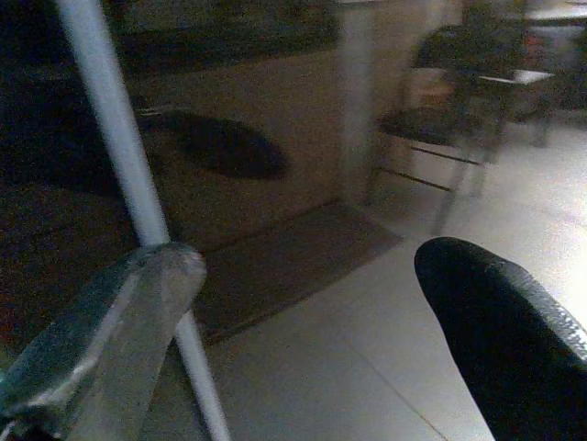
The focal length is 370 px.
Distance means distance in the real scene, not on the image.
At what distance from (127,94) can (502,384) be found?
26.6 centimetres

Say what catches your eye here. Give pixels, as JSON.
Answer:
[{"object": "door", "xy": [129, 193]}]

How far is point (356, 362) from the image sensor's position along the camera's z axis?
80.0 centimetres

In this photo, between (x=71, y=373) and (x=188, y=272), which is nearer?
(x=71, y=373)

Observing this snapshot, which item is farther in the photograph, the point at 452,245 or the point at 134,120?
the point at 134,120

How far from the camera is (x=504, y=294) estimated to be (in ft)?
0.228

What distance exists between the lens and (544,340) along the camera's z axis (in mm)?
61

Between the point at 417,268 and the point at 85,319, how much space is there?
0.083 metres

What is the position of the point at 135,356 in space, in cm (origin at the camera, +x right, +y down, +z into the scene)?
(-2.8, 2.4, 6.6)

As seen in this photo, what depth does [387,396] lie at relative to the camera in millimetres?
836

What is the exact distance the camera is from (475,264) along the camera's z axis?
0.079 metres

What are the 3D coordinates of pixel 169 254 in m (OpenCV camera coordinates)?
(-0.028, 0.008, 0.086)

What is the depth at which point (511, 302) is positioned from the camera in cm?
6.8

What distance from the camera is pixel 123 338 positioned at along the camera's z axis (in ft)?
0.206

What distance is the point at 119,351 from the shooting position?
0.062 metres

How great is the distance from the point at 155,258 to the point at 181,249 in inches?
0.49

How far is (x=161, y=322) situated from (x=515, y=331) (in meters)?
0.068

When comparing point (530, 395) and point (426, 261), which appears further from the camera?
point (426, 261)
